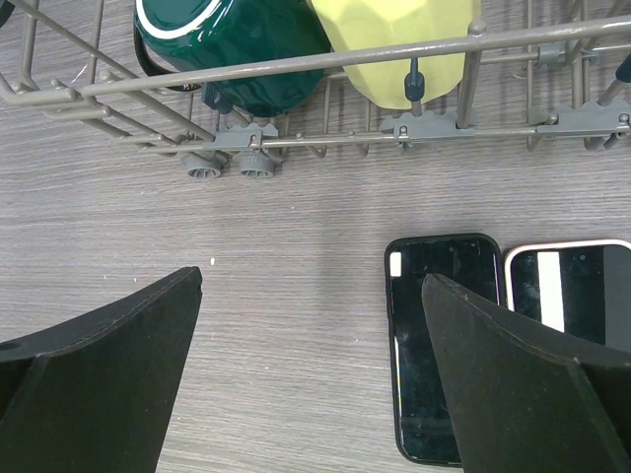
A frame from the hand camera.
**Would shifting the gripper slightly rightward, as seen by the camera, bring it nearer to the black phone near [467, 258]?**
yes

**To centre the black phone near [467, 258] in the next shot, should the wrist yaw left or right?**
right

